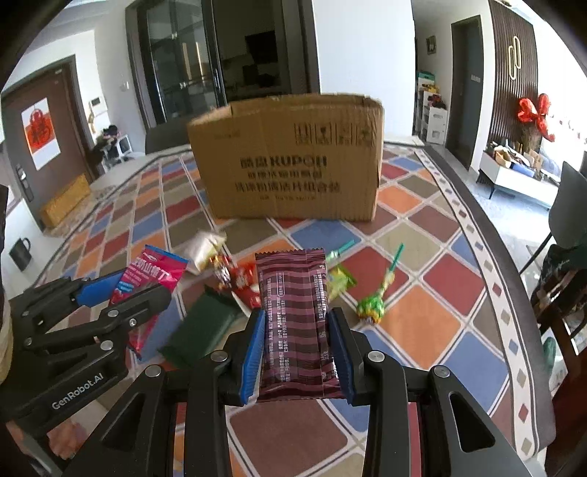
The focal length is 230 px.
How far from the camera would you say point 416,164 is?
1.396ft

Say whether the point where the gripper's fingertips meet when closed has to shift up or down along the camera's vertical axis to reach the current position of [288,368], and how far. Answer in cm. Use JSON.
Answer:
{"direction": "down", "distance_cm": 2.1}

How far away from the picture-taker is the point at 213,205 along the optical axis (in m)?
0.31

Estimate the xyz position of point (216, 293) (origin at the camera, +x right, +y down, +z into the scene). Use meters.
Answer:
(-0.079, 0.040, 0.211)

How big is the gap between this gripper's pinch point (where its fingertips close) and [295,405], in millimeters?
80

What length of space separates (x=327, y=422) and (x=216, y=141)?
0.30 meters

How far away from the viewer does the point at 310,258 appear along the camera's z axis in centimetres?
14.7

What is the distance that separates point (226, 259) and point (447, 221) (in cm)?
30.9

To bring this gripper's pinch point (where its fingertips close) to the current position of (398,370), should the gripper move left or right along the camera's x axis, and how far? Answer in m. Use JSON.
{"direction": "right", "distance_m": 0.034}

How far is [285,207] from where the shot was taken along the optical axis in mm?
293

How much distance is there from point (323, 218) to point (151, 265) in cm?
21.8

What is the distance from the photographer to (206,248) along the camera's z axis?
250 millimetres

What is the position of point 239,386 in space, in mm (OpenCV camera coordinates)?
(-20, 46, 66)

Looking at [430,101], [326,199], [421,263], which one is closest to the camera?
[421,263]

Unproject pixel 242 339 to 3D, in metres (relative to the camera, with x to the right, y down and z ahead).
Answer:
(-0.024, 0.037, 0.091)

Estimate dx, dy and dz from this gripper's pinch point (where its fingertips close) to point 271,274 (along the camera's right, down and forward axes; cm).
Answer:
(-1.7, -2.3, 1.0)

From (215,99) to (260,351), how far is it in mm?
1849

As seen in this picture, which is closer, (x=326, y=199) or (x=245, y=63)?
(x=326, y=199)

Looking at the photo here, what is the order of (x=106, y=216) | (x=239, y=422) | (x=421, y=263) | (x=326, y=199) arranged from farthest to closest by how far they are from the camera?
1. (x=106, y=216)
2. (x=326, y=199)
3. (x=421, y=263)
4. (x=239, y=422)

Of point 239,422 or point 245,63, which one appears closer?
point 239,422

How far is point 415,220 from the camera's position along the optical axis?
0.29m

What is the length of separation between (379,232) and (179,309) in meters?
0.26

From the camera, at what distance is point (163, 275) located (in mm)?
135

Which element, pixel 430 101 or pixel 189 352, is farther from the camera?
pixel 430 101

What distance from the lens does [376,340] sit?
0.18 meters

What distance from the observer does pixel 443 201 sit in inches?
12.42

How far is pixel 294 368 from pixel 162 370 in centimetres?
6.3
